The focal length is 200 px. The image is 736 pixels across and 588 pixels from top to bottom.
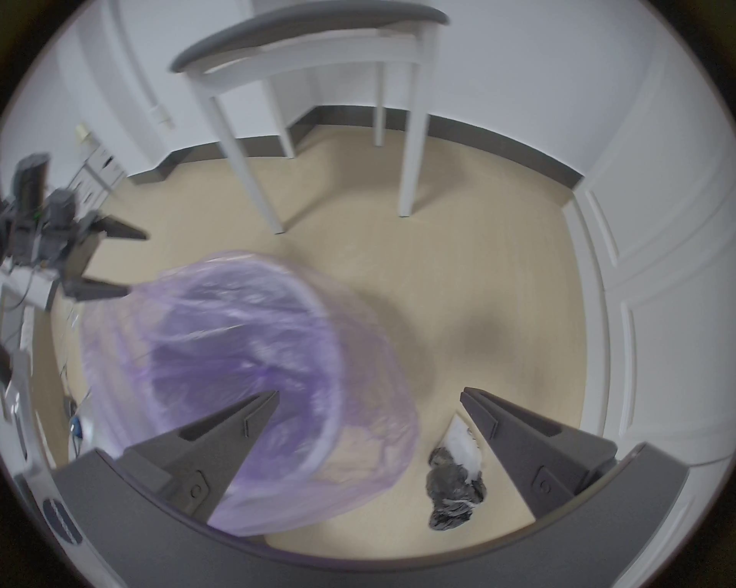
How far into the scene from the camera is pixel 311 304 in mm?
162

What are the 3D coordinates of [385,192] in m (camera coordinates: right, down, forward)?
(0.052, -0.294, 0.533)

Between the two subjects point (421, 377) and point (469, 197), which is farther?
point (469, 197)

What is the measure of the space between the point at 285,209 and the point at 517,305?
66.0 centimetres

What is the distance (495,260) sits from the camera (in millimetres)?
445

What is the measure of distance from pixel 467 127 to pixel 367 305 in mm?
788

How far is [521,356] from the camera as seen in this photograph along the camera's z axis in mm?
360

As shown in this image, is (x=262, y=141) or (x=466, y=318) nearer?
(x=466, y=318)

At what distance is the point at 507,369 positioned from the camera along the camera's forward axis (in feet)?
1.16

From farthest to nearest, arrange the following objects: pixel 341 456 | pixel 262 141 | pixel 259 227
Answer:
pixel 262 141 → pixel 259 227 → pixel 341 456

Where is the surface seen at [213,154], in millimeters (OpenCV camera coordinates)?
(-697, -635, 635)

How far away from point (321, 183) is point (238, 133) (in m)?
0.44

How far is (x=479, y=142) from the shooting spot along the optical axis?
609 millimetres

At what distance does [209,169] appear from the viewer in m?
0.65

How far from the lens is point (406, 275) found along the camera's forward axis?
1.432 ft

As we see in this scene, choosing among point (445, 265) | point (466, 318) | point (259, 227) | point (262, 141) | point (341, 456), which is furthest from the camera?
point (262, 141)

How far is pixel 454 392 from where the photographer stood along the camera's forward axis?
34.4cm

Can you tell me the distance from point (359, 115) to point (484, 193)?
1.936ft

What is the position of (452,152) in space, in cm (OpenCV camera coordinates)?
(32.2, -53.7, 61.8)

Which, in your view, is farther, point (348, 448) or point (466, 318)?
point (466, 318)

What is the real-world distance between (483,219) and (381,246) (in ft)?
1.03

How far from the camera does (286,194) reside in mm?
546

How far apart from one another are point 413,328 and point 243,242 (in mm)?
495
